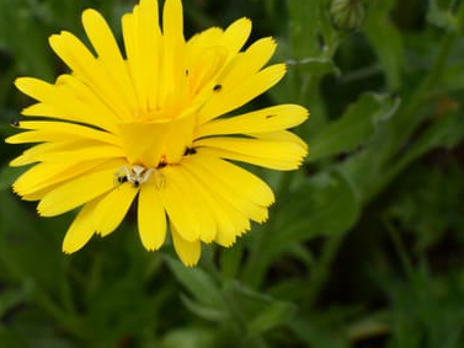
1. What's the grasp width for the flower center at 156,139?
approx. 13 mm
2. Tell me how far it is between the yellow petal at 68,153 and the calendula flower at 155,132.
approx. 17 mm
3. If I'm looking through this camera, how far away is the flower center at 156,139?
approx. 222 mm
